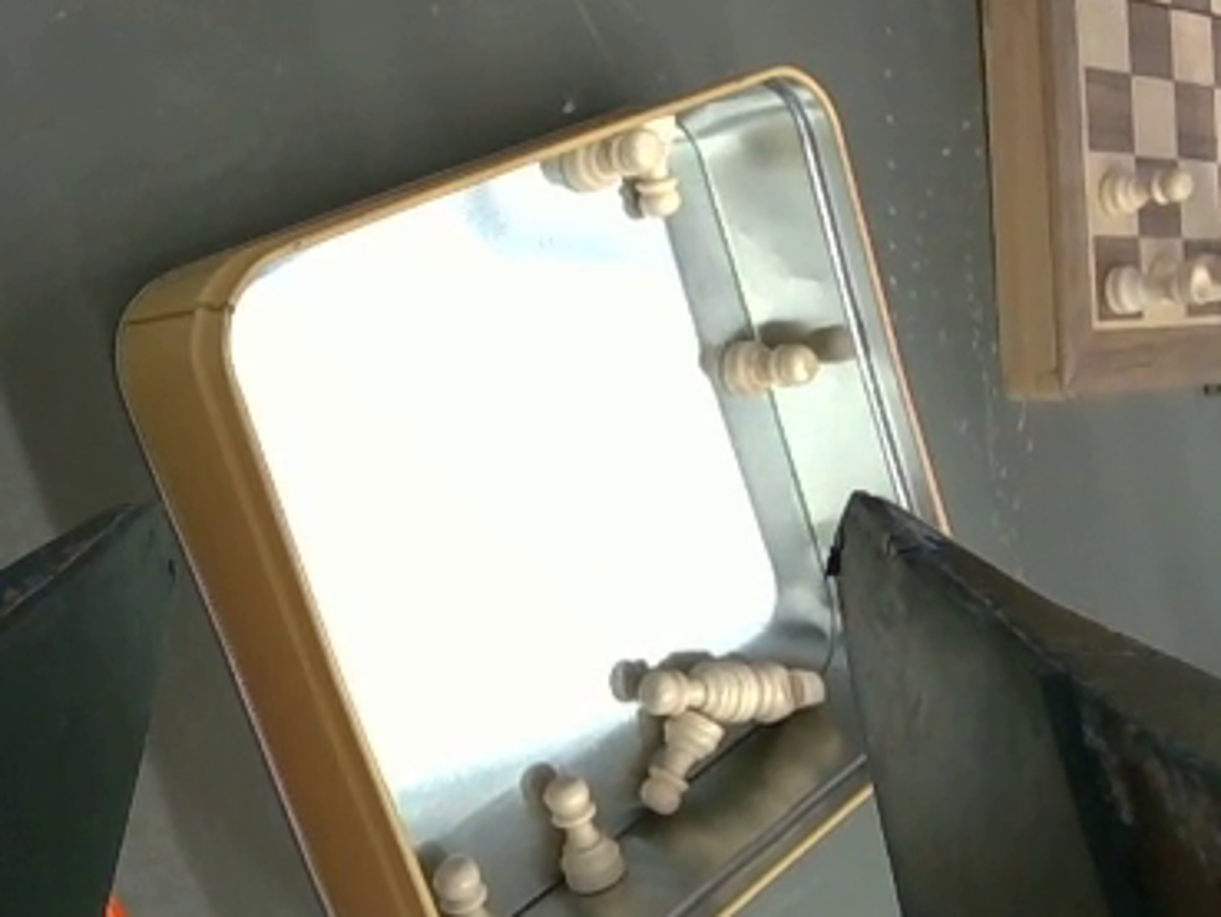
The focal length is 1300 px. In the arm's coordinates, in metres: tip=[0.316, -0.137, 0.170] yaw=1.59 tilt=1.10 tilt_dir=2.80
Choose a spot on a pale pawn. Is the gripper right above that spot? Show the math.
Pale pawn: pixel (593, 862)
Going straight down, the gripper lands at: (102, 526)
Error right in the picture ≈ 0.124 m
Error up in the picture ≈ -0.084 m
Picture right, in the arm's axes = (cos(yaw), sin(yaw)) = (cos(1.59), sin(1.59)) = (-0.019, 1.000)
Picture up, in the arm's axes = (-sin(yaw), cos(yaw)) = (-1.000, -0.019)
Move = error right * picture right + error up * picture up = 0.124 * (-0.019, 1.000) + (-0.084) * (-1.000, -0.019) = (0.082, 0.126) m
New position = tip + move = (0.316, -0.137) + (0.082, 0.126) = (0.398, -0.011) m
Length of the move = sqrt(0.082^2 + 0.126^2) = 0.150 m
Lined up (within 0.02 m)? 0.150 >= 0.02, so no
